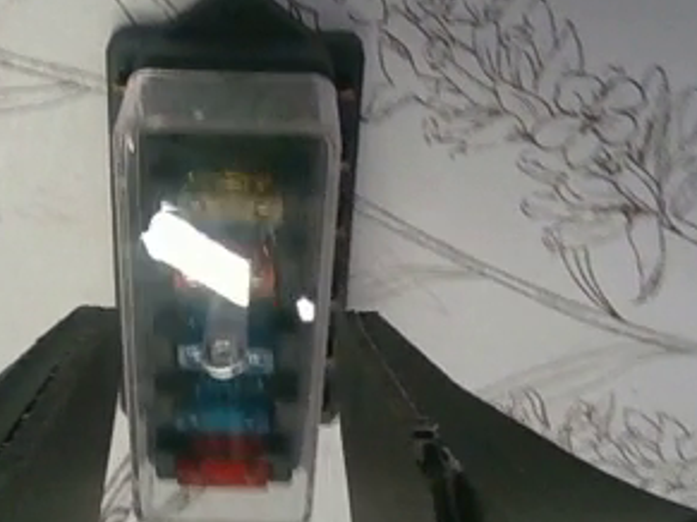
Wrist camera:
The estimated depth of the spot at (x=475, y=65) from the camera is 201 millimetres.
Between the spot at (x=116, y=5) and the spot at (x=197, y=89), the one that lies farther from the camera is the spot at (x=116, y=5).
From where the picture was taken, the spot at (x=456, y=99) is about 204 millimetres away.
Relative to the camera, the spot at (x=173, y=415) sits at a depth of 185 millimetres.
Between the spot at (x=56, y=125) and the spot at (x=456, y=99), the distance is 87 millimetres.
The distance separating the spot at (x=116, y=5) and the spot at (x=173, y=415) is roughly 84 millimetres.
The depth at the spot at (x=56, y=125) is 199 millimetres.
The distance from the camera to the spot at (x=379, y=185) is 212 millimetres.
